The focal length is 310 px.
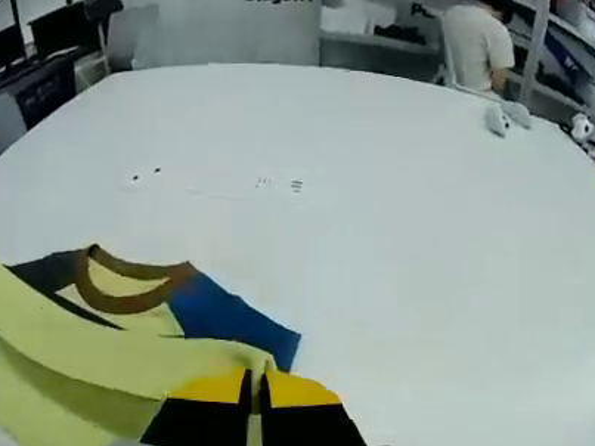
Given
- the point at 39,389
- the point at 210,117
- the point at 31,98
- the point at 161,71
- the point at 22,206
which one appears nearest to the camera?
the point at 39,389

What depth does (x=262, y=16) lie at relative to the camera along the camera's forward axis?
2.056 metres

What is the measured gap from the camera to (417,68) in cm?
203.9

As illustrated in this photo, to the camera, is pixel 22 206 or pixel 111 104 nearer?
pixel 22 206

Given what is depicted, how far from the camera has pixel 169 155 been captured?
1.464 ft

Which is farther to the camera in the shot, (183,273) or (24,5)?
(24,5)

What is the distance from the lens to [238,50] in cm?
90.0

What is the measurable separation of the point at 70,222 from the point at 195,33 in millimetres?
834

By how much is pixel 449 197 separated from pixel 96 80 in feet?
7.714

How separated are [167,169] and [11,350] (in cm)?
32.2

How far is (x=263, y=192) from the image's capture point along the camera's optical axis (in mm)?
387

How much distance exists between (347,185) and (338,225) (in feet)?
0.261

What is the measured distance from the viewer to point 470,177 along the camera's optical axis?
447mm

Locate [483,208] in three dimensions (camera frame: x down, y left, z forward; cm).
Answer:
(-2.0, -27.0, 39.2)

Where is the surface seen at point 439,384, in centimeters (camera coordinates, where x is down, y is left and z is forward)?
(13.3, -12.5, 21.9)

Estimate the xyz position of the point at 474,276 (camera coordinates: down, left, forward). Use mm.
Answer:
(58, -200, 305)

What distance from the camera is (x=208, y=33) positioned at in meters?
0.866

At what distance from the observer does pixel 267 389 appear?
0.094 m

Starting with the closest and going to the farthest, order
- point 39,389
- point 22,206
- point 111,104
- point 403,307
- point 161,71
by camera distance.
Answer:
point 39,389
point 403,307
point 22,206
point 111,104
point 161,71

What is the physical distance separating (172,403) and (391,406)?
0.646ft

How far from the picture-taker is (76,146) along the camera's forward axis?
476 millimetres

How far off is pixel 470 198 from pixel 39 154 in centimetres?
78.7
